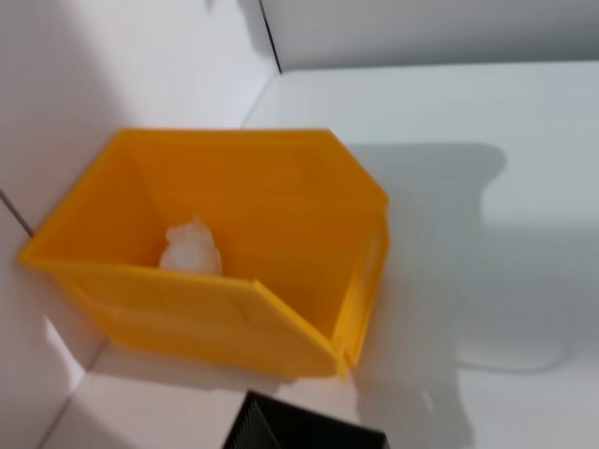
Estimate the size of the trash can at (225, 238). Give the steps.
Physical span ≈ 24.1 cm
Edge pixels: (57, 207), (382, 268)
Span in pixels = √((382 − 57)² + (268 − 207)²) = 331 px
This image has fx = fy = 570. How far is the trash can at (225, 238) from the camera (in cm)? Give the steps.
Distance = focal length × physical span ÷ span in pixels = 570 × 24.1 ÷ 331 = 41.5 cm
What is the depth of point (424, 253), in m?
0.47
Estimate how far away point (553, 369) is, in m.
0.37
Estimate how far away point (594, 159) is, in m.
0.49
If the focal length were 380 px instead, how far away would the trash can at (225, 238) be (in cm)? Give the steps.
Distance = focal length × physical span ÷ span in pixels = 380 × 24.1 ÷ 331 = 27.7 cm
